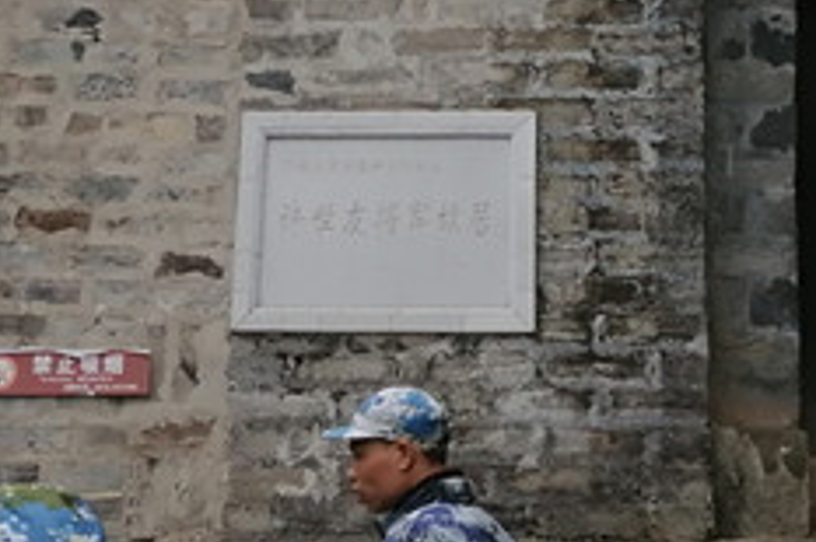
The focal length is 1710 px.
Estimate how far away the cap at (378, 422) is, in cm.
360.0
